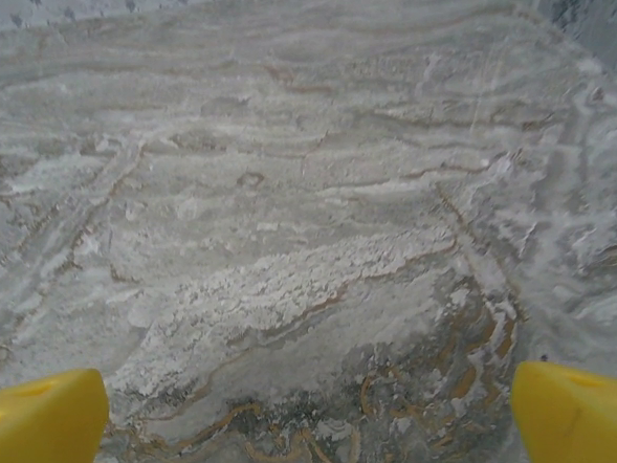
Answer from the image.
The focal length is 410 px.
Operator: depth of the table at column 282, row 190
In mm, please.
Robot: Approximately 214 mm
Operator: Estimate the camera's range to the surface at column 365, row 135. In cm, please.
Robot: Approximately 23.8 cm
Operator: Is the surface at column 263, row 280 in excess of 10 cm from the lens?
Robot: Yes
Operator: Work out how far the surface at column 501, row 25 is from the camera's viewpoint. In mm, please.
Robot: Approximately 313 mm
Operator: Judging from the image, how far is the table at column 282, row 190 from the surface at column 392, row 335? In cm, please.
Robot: Approximately 9.5 cm
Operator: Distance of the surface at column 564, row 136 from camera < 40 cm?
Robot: Yes
